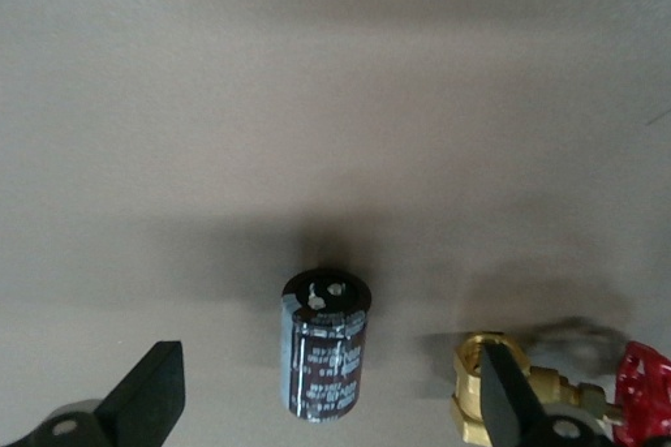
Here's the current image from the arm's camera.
- the black capacitor span across (centimeters): 2.8
- the black capacitor overall length (centimeters): 5.3
- viewer distance to the red handle (centimeters): 16.0
